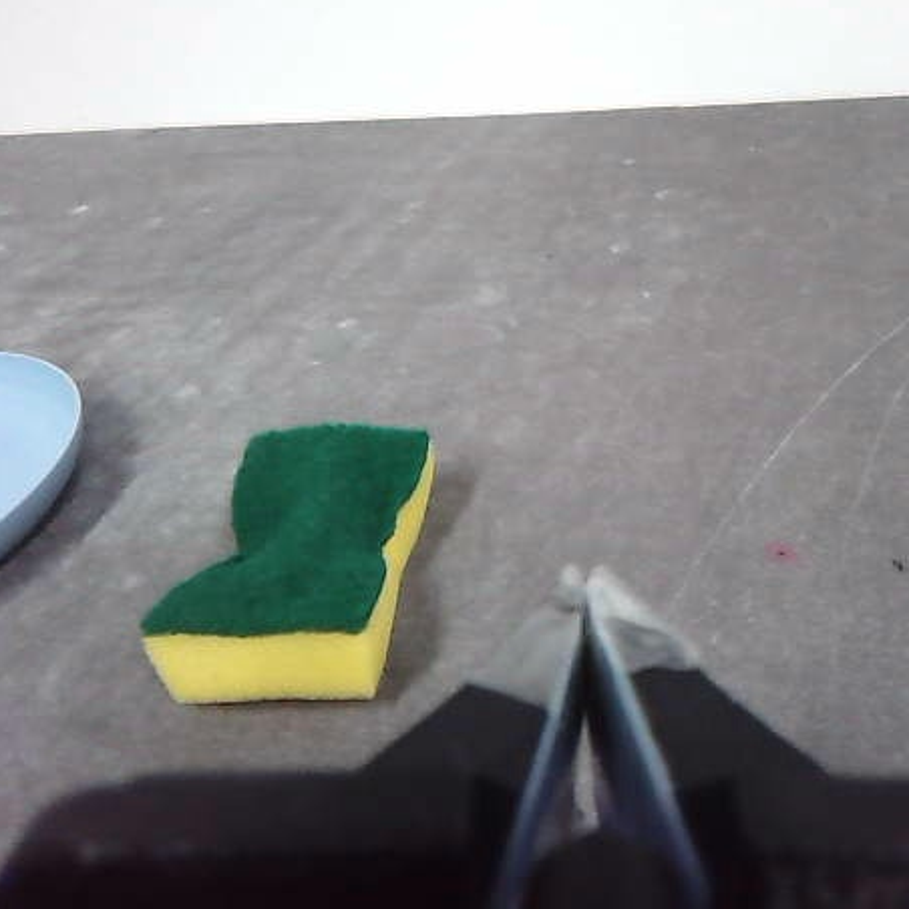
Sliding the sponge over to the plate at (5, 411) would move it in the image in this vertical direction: up.
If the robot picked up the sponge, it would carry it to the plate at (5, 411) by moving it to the left in the frame.
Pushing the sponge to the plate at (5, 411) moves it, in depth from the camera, farther
